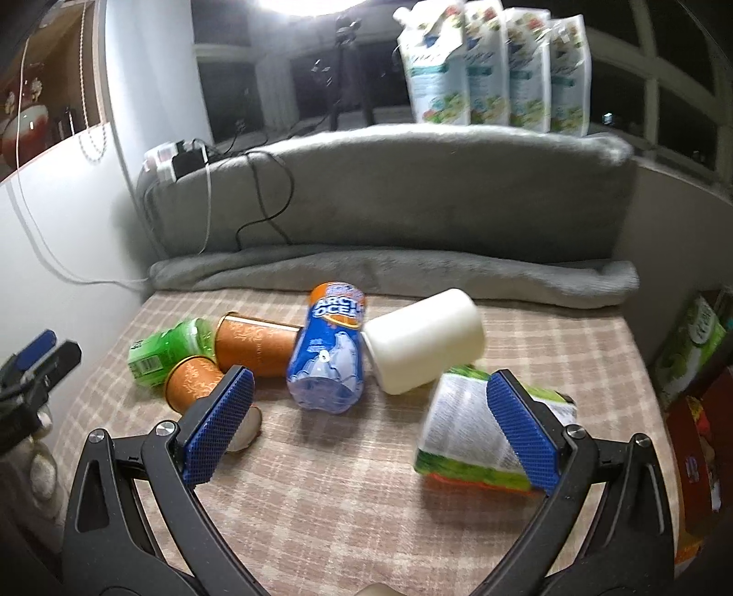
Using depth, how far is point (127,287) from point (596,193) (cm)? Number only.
84.1
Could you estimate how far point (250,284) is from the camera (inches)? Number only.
16.5
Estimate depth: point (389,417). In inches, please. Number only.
9.3
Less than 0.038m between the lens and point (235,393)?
no
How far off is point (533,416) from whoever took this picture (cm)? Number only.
7.4
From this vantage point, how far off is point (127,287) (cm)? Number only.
44.8
